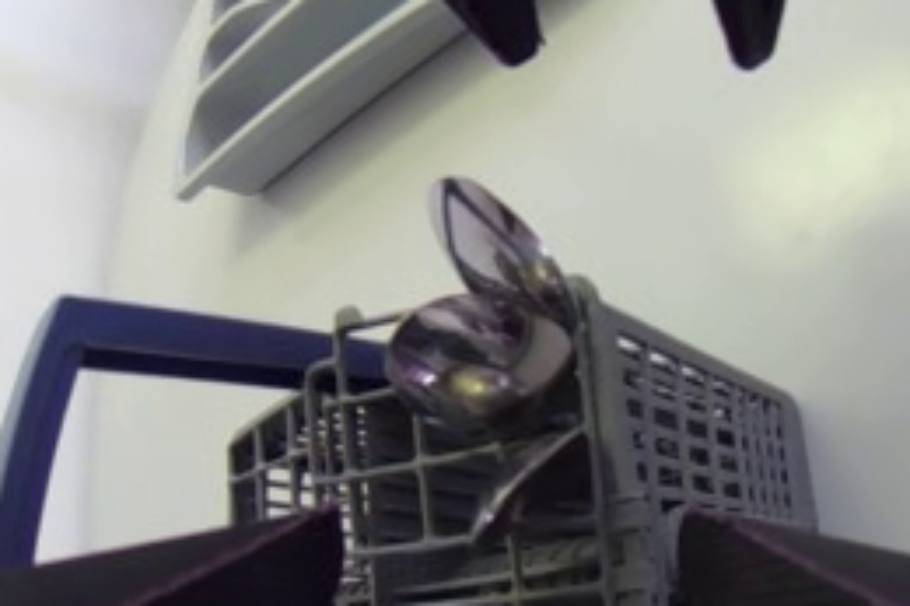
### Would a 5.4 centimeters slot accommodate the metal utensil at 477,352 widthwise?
Yes

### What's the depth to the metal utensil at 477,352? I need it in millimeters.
Approx. 151 millimeters

